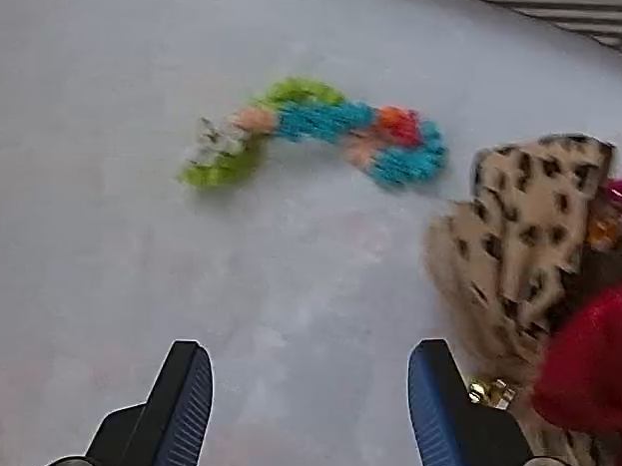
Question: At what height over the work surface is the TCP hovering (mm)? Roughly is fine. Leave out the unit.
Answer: 57

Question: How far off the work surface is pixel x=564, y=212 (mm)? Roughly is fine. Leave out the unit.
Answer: 43

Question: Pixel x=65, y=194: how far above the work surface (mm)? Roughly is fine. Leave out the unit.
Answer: 0

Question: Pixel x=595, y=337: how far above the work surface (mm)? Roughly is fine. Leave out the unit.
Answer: 39

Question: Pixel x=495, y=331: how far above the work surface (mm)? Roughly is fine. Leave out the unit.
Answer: 19

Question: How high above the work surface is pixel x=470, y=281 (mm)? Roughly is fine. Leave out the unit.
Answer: 24

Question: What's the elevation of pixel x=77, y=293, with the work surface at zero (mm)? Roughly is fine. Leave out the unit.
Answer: 0

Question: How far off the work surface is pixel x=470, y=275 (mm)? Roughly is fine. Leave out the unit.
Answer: 25

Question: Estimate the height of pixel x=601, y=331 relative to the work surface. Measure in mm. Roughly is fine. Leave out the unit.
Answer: 37

